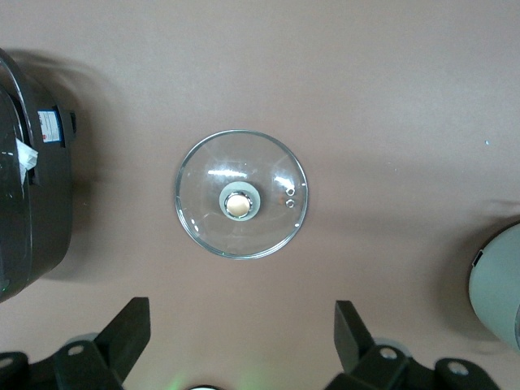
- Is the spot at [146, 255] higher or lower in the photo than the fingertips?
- higher
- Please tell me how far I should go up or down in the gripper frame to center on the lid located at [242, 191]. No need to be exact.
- 4 cm up
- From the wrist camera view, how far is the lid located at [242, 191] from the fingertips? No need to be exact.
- around 37 cm
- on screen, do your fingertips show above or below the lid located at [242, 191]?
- below
